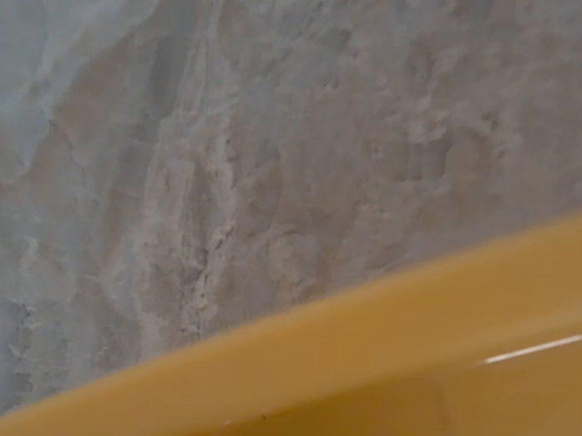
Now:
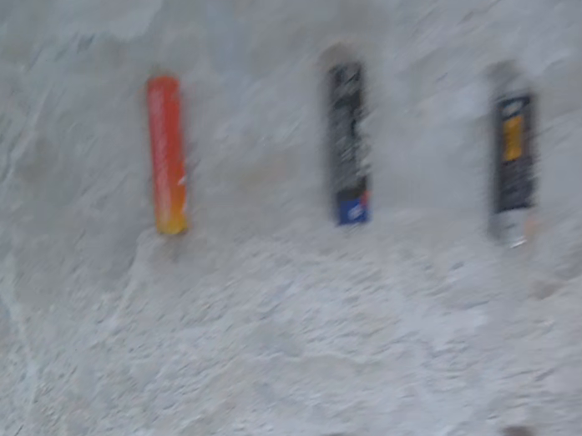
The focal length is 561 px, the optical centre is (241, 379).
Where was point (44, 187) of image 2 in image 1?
out of view
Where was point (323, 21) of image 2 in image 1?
out of view
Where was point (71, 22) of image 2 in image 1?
out of view
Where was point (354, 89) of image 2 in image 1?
out of view
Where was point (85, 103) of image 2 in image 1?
out of view
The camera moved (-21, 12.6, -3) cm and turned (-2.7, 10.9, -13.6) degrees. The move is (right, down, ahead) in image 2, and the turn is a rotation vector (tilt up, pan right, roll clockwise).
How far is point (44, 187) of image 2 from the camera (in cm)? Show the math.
Same point in image 1: out of view, so can't triangulate
Depth ~ 18.6 cm
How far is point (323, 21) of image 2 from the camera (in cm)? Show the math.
Same point in image 1: out of view, so can't triangulate
Depth ~ 16.4 cm
